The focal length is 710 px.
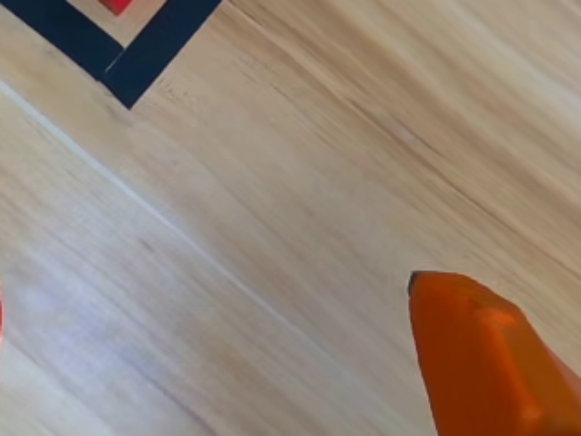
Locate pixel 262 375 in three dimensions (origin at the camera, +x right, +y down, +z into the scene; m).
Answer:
(-0.013, 0.073, 0.329)

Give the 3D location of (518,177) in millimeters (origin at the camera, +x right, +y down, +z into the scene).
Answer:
(102, -18, 346)

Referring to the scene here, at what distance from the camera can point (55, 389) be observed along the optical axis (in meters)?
0.317

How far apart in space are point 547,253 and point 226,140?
0.512 feet

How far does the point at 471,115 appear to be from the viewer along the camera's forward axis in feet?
1.131

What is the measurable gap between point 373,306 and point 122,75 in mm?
157

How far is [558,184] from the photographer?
0.348 meters

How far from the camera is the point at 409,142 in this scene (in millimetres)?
341

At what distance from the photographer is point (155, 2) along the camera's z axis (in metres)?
0.329

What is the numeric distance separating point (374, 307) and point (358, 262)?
2.2 cm

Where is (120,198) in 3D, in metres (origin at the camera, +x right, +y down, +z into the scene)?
(-0.079, -0.009, 0.324)

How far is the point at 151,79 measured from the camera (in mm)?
328

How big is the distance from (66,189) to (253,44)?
109 mm

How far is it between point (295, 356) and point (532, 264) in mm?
117

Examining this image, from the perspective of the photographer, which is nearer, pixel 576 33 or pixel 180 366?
pixel 180 366

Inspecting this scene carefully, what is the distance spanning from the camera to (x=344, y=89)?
338 millimetres

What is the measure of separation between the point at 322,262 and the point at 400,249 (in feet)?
0.119

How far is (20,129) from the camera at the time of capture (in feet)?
1.048

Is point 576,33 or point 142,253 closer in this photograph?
point 142,253

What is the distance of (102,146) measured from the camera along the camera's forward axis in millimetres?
324
